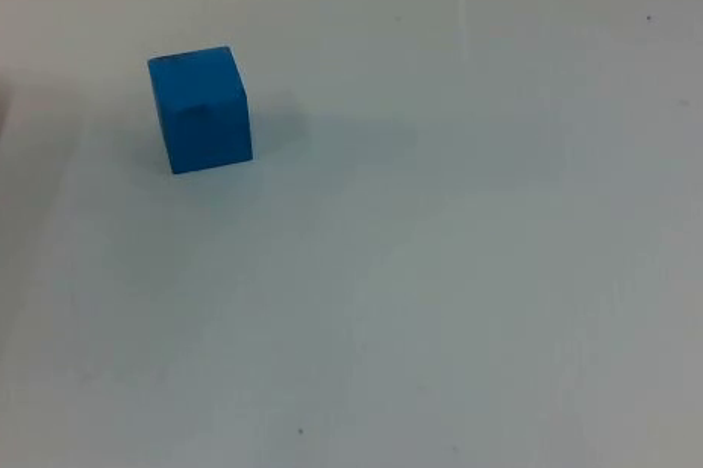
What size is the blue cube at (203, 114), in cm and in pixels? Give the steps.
Real span ≈ 6.8 cm
Opposite edges: (191, 52), (213, 165)
Span in the image = √((213 − 191)² + (165 − 52)²) = 115 px
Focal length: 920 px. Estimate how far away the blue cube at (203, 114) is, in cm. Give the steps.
Distance from the camera = focal length × real span ÷ span in the image = 920 × 6.8 ÷ 115 = 54.4 cm
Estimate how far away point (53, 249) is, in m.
0.522
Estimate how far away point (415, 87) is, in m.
0.614
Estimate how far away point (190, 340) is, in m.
0.481
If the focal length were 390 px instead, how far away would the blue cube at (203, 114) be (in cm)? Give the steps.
Distance from the camera = focal length × real span ÷ span in the image = 390 × 6.8 ÷ 115 = 23.1 cm
